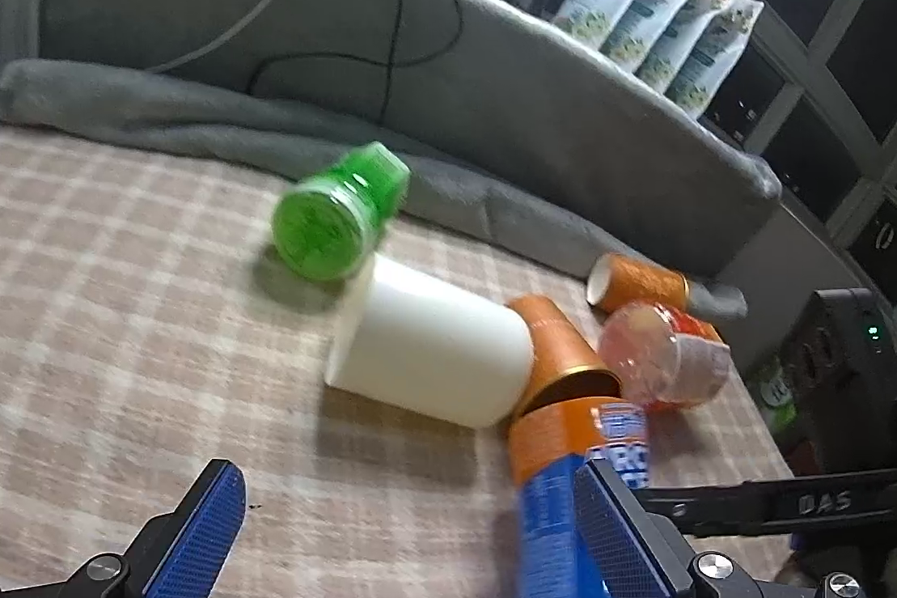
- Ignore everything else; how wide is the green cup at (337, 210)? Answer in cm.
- About 6.3 centimetres across.
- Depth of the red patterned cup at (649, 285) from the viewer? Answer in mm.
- It's 426 millimetres away.
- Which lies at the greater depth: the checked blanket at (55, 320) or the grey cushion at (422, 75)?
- The grey cushion sits farther back.
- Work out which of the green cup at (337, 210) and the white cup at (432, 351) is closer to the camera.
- The white cup is nearer.
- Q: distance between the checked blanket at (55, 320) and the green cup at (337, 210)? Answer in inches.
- approx 6.9 inches
